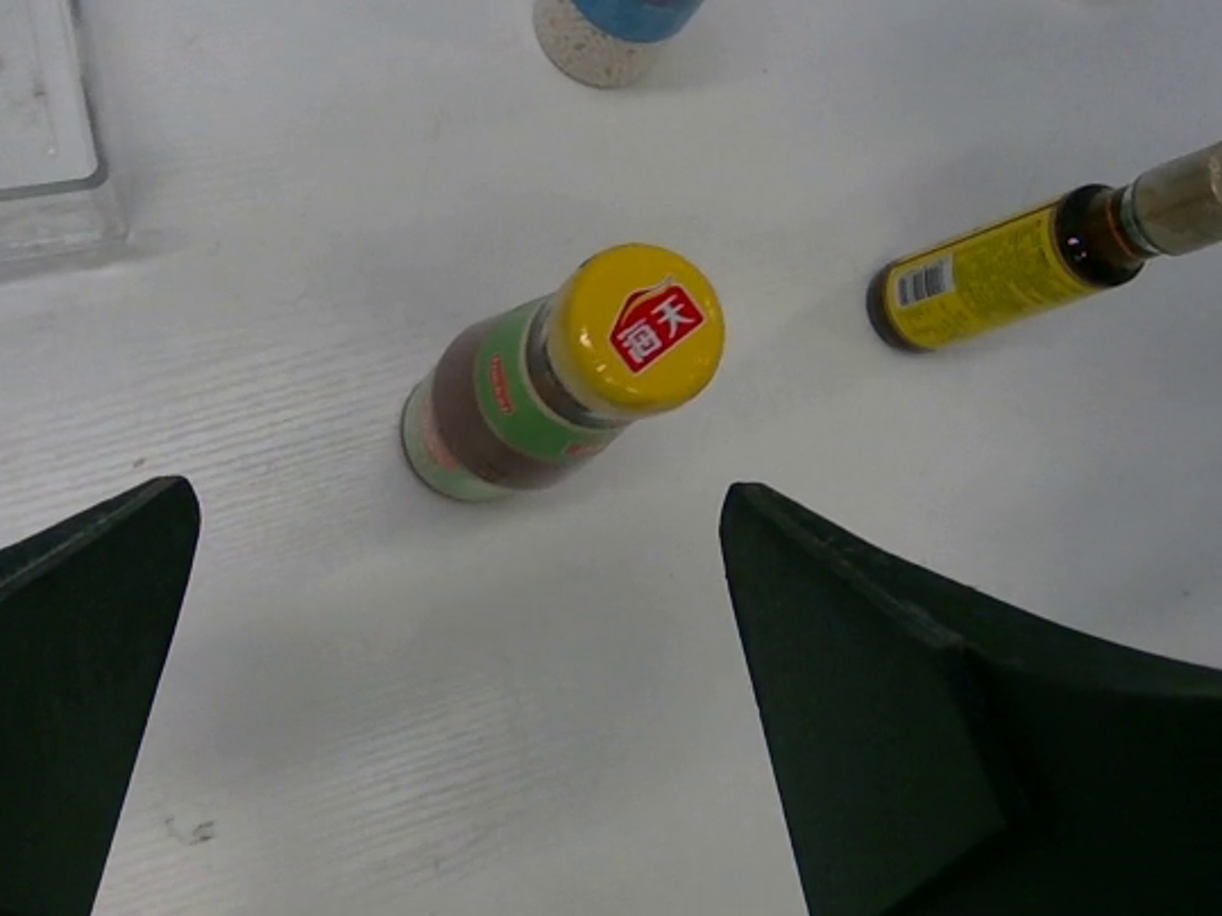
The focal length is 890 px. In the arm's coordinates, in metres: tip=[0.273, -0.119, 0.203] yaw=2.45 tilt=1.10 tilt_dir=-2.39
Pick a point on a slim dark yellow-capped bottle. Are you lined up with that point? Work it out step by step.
Slim dark yellow-capped bottle: at (558, 395)
Where the gripper would land if lowered straight down: (356, 542)
Error right in the picture ≈ 0.024 m
Error up in the picture ≈ 0.023 m
Picture right, in the arm's axes = (cos(yaw), sin(yaw)) = (cos(2.45), sin(2.45)) = (-0.770, 0.638)
Picture up, in the arm's axes = (-sin(yaw), cos(yaw)) = (-0.638, -0.770)
Move = error right * picture right + error up * picture up = 0.024 * (-0.770, 0.638) + 0.023 * (-0.638, -0.770) = (-0.033, -0.002) m
Target = tip + move = (0.273, -0.119) + (-0.033, -0.002) = (0.240, -0.121) m
Length of the move = sqrt((-0.033)^2 + (-0.002)^2) = 0.033 m
Lined up (within 0.02 m)? 0.033 >= 0.02, so no
